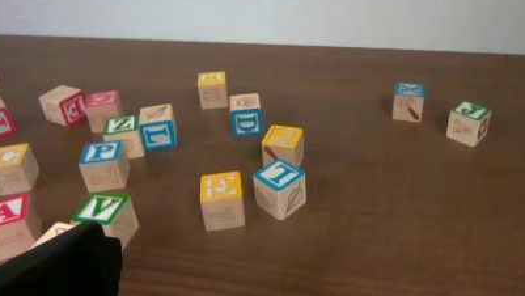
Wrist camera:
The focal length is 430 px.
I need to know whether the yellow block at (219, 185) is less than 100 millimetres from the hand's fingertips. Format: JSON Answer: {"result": false}
